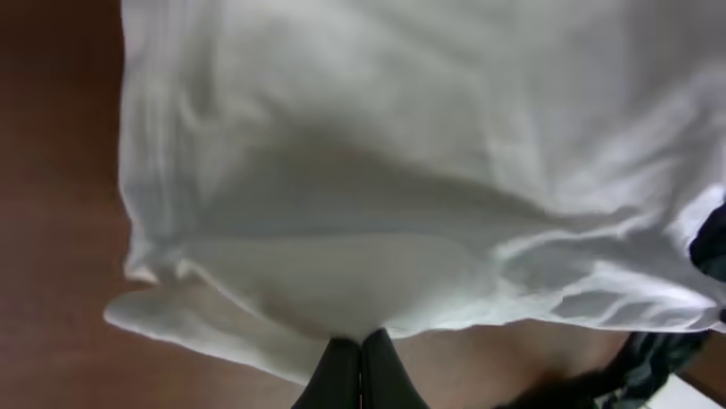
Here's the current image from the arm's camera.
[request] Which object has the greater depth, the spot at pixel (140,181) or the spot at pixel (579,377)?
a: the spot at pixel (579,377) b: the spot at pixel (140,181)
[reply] a
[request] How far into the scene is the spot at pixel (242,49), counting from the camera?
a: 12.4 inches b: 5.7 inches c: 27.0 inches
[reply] b
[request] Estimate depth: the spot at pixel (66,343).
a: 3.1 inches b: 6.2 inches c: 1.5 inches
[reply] b
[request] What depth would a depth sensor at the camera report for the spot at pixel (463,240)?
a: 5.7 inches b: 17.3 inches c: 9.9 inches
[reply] c
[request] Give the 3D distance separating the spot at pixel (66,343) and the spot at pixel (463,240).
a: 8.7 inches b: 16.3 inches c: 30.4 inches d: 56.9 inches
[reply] a
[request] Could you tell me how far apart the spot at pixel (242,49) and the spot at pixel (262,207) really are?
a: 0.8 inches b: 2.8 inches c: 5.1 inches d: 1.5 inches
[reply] b
